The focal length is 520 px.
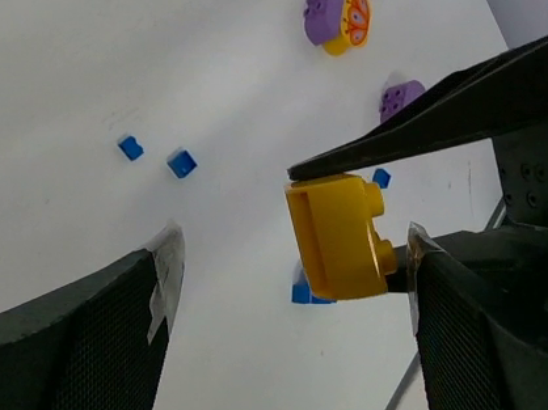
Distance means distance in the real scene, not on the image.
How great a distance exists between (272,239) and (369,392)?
19.7 centimetres

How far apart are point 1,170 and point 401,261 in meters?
0.283

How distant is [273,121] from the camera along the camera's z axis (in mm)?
467

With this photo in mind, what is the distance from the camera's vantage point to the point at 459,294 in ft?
0.316

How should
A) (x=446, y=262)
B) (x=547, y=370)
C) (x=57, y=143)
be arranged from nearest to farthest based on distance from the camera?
(x=547, y=370) → (x=446, y=262) → (x=57, y=143)

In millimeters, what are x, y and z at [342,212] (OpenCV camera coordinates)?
(18, 2, 134)

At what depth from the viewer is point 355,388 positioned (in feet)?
1.671

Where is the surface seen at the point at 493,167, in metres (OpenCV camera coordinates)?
(0.305, -0.053, 0.688)

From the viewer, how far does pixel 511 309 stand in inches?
3.49

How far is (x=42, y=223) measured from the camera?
350 millimetres

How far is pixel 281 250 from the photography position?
1.524 feet

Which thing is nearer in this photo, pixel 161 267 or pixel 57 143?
pixel 161 267

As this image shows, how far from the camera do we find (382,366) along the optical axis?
1.748ft

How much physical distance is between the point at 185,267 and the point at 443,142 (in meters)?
0.302

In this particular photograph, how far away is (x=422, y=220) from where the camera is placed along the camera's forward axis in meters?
0.588

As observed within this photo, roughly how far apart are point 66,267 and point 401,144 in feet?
0.925

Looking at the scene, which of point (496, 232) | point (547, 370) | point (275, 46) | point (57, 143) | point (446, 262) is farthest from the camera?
point (275, 46)

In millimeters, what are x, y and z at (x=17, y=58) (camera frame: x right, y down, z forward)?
(-168, -97, 345)

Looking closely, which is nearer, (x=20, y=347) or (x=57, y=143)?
(x=20, y=347)

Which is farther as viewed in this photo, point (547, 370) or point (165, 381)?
point (165, 381)

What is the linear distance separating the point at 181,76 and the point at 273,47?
10.2 cm

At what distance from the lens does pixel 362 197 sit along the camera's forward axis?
132mm

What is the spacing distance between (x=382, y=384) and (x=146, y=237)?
0.298 metres
